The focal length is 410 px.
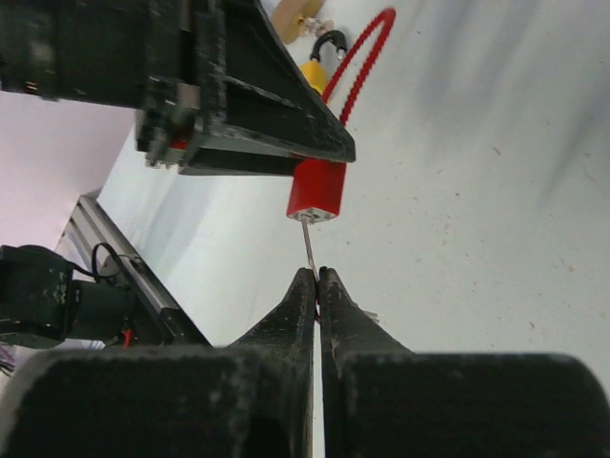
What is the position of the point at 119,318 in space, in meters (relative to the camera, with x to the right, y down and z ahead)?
(-0.200, 0.096, 0.449)

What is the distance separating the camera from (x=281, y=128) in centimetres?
18.6

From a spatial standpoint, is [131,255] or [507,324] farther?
[131,255]

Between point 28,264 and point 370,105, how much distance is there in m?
0.34

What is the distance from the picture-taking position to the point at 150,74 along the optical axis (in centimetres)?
15.0

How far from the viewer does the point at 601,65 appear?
22.3cm

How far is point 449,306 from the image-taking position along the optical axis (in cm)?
24.4

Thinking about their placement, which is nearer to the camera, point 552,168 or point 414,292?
point 552,168

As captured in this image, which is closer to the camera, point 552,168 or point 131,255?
point 552,168

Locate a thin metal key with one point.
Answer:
[308, 243]

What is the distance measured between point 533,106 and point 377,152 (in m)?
0.11

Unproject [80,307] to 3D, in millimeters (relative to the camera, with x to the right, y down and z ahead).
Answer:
(-227, 80, 421)

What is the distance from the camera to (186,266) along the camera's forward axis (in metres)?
0.44

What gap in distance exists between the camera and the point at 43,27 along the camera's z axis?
5.87 inches

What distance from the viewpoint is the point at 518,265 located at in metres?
0.23

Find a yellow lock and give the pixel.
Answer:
(314, 72)

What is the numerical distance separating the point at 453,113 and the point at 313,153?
0.449 feet

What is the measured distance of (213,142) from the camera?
0.17 metres

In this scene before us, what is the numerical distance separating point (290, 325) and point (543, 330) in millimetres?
176
